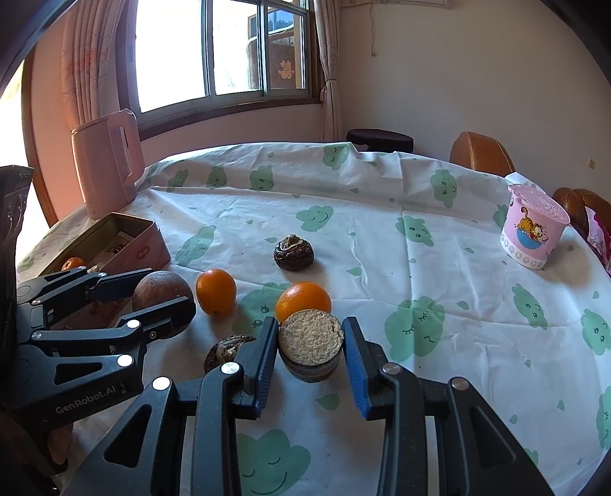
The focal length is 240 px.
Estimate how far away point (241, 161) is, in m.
0.370
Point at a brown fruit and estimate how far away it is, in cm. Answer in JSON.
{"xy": [160, 286], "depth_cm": 12.8}
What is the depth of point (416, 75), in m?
1.503
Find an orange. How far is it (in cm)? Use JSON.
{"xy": [306, 295], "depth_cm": 15.3}
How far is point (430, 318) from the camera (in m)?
0.163
